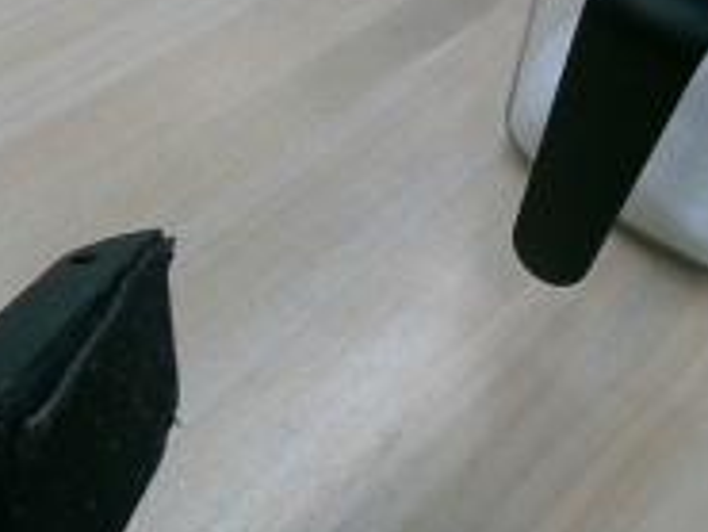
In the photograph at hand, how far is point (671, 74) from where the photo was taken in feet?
0.384

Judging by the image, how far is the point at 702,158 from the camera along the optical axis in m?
0.156

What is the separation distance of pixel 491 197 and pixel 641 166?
59mm

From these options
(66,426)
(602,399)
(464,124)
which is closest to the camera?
(66,426)

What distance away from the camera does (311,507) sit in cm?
14.5

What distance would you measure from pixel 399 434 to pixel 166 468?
1.62 inches

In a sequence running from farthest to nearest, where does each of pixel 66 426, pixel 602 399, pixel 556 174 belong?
pixel 602 399 > pixel 556 174 > pixel 66 426

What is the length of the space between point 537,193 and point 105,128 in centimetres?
10.3

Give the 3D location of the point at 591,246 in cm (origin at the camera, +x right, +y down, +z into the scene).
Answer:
(4.2, -0.3, 14.4)

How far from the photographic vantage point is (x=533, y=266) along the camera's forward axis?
15.4 cm

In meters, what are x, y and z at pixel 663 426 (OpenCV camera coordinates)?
(0.059, 0.031, 0.156)

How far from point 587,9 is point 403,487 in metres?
0.086

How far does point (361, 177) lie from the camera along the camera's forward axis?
7.40 inches

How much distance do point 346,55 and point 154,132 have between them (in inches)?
2.07

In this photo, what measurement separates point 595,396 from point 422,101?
8.4cm

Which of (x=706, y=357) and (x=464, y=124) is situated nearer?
(x=706, y=357)

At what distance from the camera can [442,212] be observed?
0.183 m

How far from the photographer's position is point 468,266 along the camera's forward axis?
176 millimetres

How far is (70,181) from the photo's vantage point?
183mm

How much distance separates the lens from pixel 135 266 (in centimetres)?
8.9

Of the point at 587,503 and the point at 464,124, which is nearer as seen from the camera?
the point at 587,503

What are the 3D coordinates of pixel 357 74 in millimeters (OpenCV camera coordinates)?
(1, -48, 208)

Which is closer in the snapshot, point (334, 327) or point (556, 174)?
point (556, 174)
